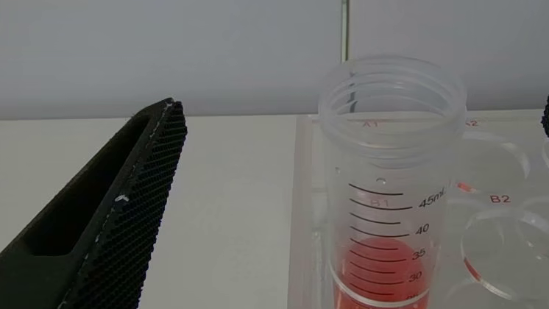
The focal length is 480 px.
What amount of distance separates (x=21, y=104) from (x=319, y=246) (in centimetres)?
21.2

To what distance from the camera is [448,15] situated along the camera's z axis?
0.835 ft

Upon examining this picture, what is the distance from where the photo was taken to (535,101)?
287mm

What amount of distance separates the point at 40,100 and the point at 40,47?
0.038m

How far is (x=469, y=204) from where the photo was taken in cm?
22.0

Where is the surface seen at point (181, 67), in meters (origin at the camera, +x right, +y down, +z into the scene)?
(-0.054, -0.051, 0.286)

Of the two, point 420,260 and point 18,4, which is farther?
point 18,4

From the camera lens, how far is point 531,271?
19.0 centimetres

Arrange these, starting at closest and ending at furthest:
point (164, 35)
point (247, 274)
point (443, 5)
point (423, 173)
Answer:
point (423, 173), point (247, 274), point (443, 5), point (164, 35)

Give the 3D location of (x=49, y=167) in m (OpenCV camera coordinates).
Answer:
(-0.120, 0.006, 0.273)

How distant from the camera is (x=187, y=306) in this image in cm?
20.2

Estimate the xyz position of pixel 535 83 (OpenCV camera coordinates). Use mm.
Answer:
(162, -44, 279)

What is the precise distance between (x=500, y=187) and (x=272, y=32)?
0.146 meters

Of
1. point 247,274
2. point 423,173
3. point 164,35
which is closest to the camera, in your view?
point 423,173

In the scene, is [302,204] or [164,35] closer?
[302,204]

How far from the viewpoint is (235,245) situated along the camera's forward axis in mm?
223

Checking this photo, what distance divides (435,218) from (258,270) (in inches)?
4.75

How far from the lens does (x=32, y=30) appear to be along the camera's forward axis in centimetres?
27.5

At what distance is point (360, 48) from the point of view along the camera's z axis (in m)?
0.271

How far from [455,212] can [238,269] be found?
0.334 ft

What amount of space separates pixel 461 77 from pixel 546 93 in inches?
2.29

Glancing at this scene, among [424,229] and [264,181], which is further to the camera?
[264,181]

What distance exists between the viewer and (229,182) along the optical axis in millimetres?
252
